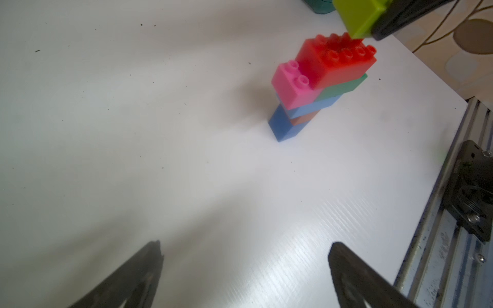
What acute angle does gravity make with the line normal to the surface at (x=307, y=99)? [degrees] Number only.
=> 86
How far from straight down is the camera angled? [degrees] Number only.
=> 28
